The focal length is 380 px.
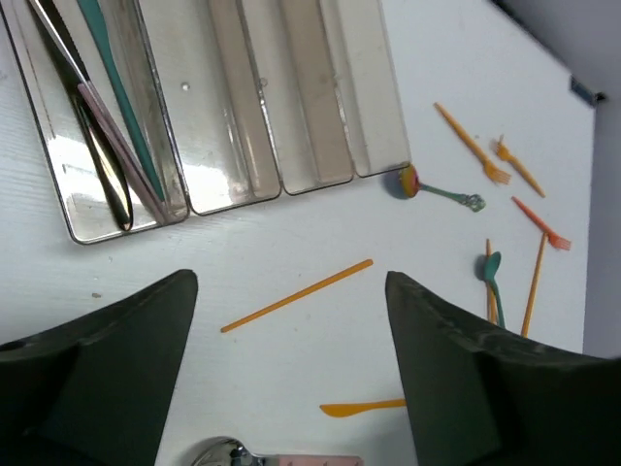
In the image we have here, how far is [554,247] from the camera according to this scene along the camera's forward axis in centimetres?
67.6

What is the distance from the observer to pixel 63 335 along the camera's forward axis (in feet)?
0.28

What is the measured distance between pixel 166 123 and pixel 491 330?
0.31m

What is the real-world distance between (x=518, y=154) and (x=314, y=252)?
1.406 ft

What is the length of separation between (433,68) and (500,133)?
0.556ft

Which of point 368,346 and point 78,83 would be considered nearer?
point 78,83

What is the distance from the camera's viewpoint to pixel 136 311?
0.10m

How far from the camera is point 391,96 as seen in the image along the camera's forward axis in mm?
467

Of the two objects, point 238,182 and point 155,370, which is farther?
point 238,182

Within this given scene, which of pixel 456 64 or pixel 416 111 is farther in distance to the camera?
pixel 456 64

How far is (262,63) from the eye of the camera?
1.229 feet

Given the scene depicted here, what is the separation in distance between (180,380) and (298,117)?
27.5cm

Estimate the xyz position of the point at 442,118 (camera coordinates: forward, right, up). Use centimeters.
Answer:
(51.8, 19.1, 16.1)

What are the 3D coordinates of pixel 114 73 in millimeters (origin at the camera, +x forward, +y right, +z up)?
(301, -151, 130)

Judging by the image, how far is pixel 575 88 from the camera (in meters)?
0.73

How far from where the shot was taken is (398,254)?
47.0 cm

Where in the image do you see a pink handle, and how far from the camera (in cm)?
(117,141), 28.8 cm

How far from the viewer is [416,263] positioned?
1.596 feet

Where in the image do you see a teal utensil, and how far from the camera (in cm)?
(117, 87), 30.2 cm
